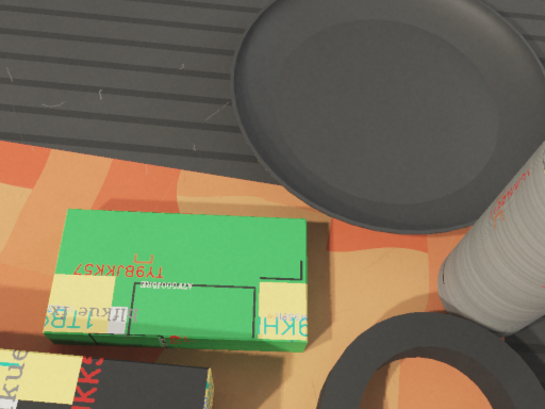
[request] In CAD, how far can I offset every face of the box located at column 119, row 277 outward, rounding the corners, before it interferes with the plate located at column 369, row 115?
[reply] roughly 8 millimetres
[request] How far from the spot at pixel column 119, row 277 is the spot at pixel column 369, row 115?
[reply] roughly 182 millimetres
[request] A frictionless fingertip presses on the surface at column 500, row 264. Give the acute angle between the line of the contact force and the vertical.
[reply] roughly 90°
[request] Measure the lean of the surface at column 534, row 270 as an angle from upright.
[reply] roughly 0°
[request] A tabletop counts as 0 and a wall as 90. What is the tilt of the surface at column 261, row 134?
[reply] roughly 30°
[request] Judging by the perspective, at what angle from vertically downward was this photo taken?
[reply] roughly 27°
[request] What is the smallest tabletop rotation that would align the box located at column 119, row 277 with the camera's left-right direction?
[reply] roughly 1°
